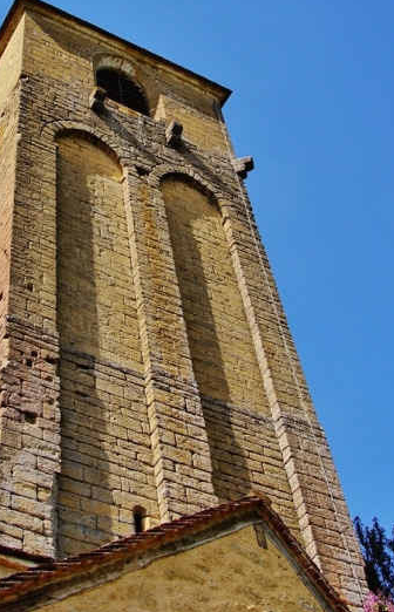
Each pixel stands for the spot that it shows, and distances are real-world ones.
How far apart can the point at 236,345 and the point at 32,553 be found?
5459 millimetres

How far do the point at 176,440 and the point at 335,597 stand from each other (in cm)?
461

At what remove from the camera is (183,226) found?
581 inches

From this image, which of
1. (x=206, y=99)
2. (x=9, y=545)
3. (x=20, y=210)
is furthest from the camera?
(x=206, y=99)

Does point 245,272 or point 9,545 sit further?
point 245,272

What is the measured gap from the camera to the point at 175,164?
15.5 m

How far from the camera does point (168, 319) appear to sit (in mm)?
12629

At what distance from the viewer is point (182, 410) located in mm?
11533

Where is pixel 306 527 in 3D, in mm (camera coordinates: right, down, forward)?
(1264, 2553, 11543)

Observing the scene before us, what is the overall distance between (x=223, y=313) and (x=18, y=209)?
3.51 meters

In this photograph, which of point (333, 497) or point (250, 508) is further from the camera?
point (333, 497)

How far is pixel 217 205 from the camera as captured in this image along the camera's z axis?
15705mm

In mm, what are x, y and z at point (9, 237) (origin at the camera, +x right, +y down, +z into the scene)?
(-2394, -870, 11784)

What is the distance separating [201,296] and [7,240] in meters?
3.29

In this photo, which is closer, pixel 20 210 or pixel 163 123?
pixel 20 210

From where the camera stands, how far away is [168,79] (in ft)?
60.1

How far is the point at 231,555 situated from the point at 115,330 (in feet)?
19.8

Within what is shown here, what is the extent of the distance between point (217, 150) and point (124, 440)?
25.3 feet

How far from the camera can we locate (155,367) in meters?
11.8

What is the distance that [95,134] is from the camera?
14.6 meters

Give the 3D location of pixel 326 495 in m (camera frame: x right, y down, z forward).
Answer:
(1.59, 2.31, 12.18)

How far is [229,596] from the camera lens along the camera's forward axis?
20.0ft

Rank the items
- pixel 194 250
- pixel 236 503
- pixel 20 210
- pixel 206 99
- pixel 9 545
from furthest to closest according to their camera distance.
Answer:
1. pixel 206 99
2. pixel 194 250
3. pixel 20 210
4. pixel 9 545
5. pixel 236 503
